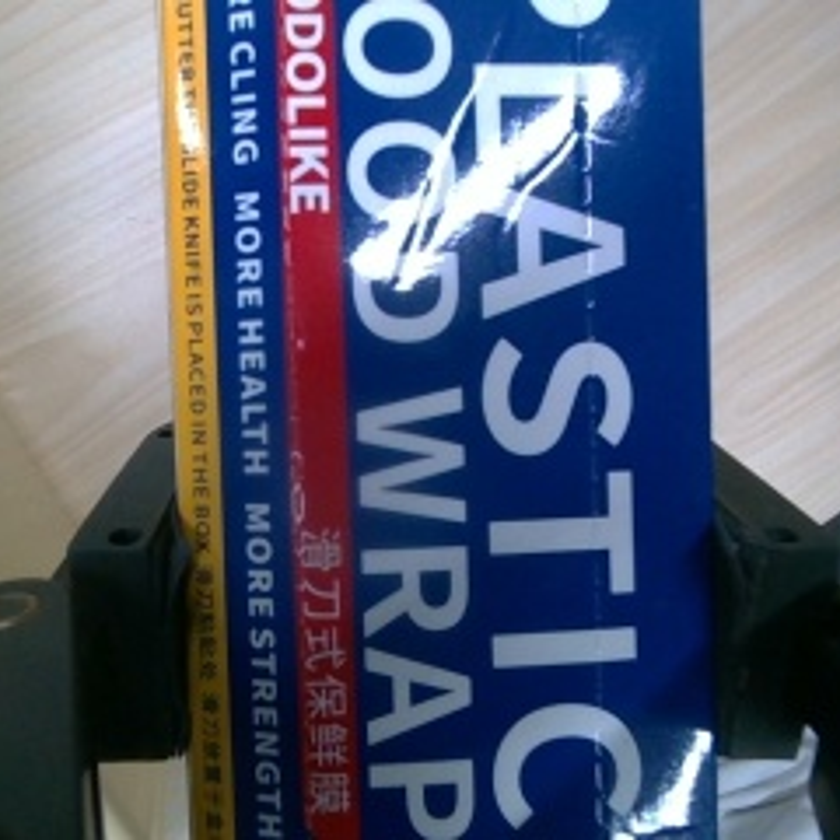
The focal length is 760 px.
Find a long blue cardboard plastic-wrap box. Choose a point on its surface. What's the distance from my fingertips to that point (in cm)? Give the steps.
Where the fingertips would meet: pixel (411, 470), depth ≈ 11.4 cm
Long blue cardboard plastic-wrap box: pixel (435, 250), depth ≈ 7.9 cm
Ahead = object depth - fingertip depth = 7.9 - 11.4 = -3.5 cm
Right of the fingertips ≈ 0.0 cm
Down from the fingertips ≈ -2.5 cm
Total distance = sqrt(ahead^2 + right^2 + down^2) = sqrt((-3.5)^2 + 0.0^2 + (-2.5)^2) = 4.3 cm
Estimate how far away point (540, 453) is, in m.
0.080
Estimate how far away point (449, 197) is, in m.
0.079
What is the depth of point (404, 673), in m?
0.080
